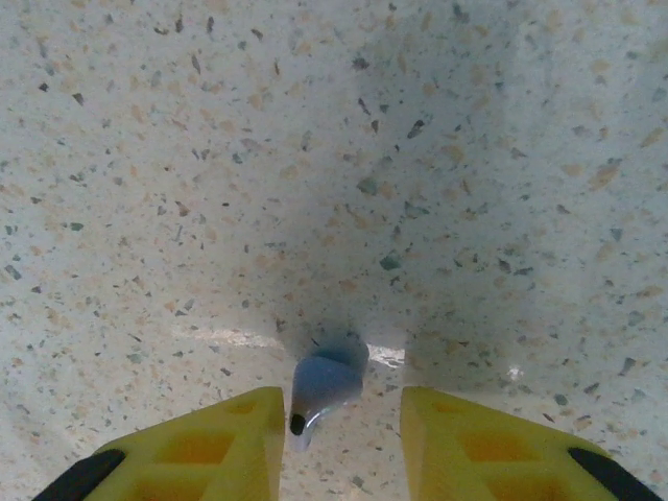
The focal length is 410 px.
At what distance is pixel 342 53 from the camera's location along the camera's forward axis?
75 mm

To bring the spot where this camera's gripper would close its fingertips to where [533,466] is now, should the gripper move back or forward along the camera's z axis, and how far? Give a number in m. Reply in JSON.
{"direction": "back", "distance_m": 0.035}

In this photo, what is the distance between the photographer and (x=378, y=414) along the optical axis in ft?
0.34

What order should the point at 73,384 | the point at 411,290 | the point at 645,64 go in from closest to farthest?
the point at 645,64
the point at 411,290
the point at 73,384

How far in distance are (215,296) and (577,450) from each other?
80 mm

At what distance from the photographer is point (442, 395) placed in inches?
3.27

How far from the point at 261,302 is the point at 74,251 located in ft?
0.17

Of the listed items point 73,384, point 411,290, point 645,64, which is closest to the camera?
point 645,64

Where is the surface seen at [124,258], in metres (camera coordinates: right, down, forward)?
(-0.053, 0.001, 0.102)

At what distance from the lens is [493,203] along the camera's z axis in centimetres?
8.0

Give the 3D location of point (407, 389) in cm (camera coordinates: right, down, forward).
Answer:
(1.5, 2.9, 8.7)

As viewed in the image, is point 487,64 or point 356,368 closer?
point 487,64

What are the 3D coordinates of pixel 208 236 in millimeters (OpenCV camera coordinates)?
(-30, -4, 95)

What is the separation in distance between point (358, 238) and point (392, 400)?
0.04 meters

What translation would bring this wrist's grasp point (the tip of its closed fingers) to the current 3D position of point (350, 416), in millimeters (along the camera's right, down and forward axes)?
(2, 8, 14)

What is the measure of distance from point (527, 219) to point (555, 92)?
0.02m

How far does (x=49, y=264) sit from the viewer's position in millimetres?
108

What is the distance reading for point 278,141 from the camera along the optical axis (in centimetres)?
8.4

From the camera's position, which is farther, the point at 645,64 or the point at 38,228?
the point at 38,228

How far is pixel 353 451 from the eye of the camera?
0.365 feet

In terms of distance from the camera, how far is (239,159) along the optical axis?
0.09 meters

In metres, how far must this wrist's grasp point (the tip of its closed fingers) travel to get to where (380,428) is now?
0.02

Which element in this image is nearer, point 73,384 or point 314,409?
point 314,409

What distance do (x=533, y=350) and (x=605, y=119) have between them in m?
0.05

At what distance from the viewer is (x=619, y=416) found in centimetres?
9.2

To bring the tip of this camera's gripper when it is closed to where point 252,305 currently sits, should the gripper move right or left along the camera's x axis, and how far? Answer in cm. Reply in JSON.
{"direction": "left", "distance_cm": 2.2}
